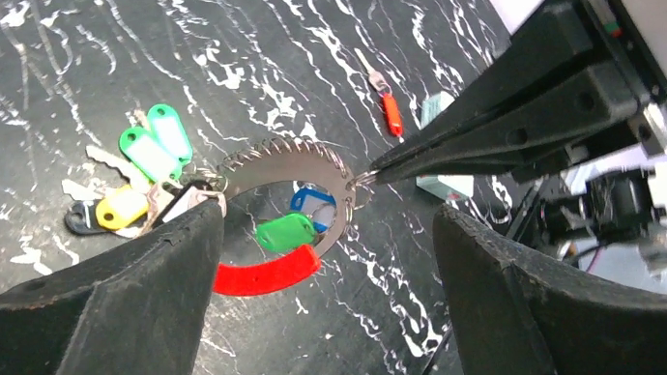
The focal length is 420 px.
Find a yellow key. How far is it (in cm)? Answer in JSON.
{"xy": [119, 209], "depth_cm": 27.1}
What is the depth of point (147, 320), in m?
0.088
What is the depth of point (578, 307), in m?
0.061
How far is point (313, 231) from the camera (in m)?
0.238
